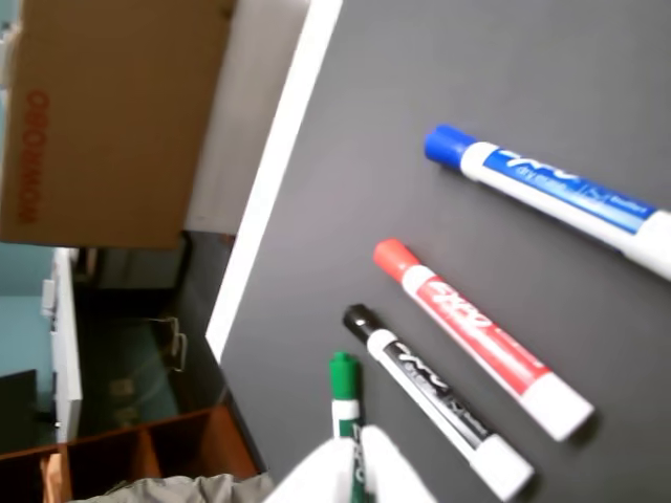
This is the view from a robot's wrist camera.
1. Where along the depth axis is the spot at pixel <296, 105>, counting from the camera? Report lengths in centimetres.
32.7 cm
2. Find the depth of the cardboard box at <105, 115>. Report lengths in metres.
0.486 m
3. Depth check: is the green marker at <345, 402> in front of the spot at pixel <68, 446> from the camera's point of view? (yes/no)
Yes
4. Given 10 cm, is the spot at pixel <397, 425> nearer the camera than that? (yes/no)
No
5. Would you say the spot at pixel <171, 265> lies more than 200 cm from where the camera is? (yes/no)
Yes
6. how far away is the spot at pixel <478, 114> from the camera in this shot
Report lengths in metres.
0.188 m
